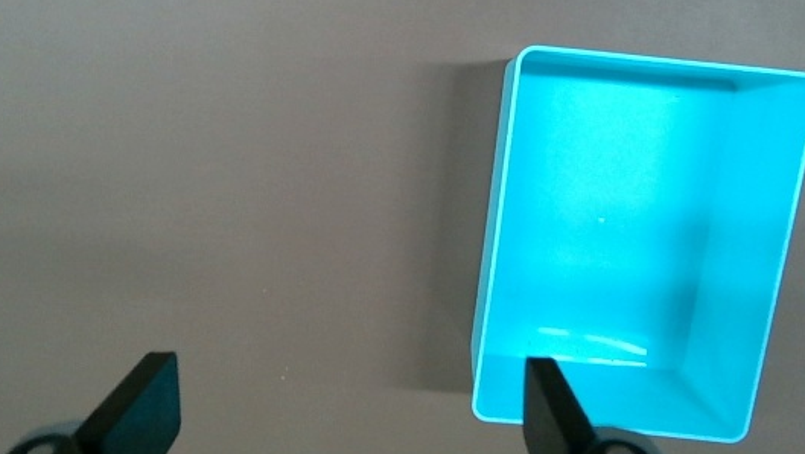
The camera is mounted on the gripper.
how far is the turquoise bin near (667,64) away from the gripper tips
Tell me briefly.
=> The fingertips are 15.6in from the turquoise bin near (667,64).
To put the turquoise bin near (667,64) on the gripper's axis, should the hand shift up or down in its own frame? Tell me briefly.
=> Shift up.
